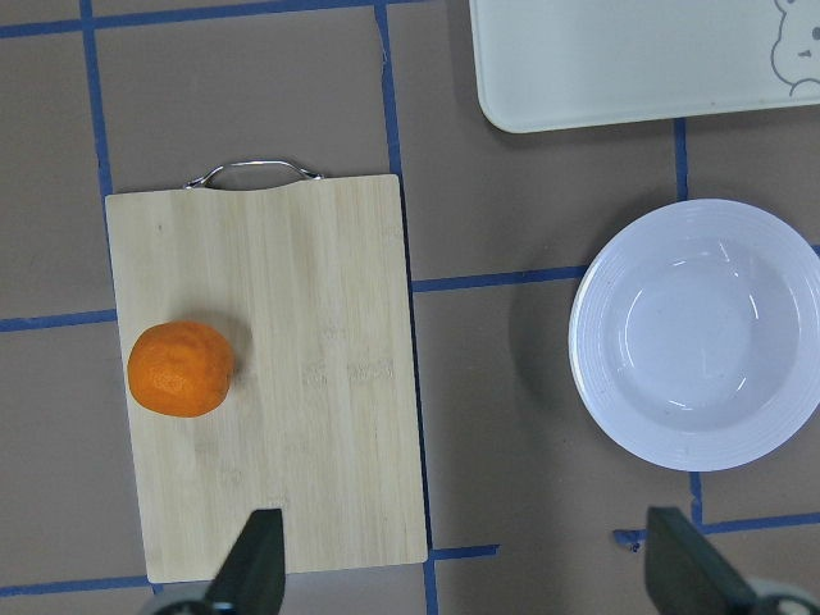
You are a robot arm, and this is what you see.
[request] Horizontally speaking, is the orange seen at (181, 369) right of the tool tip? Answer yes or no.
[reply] no
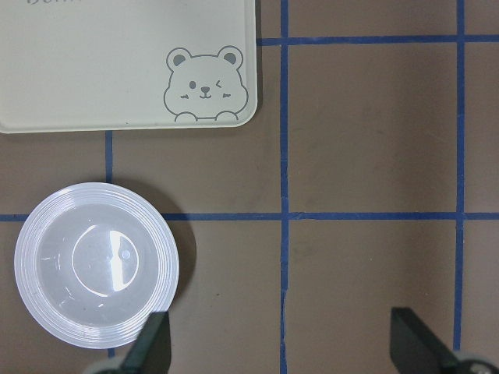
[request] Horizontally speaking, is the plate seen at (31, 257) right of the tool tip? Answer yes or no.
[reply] no
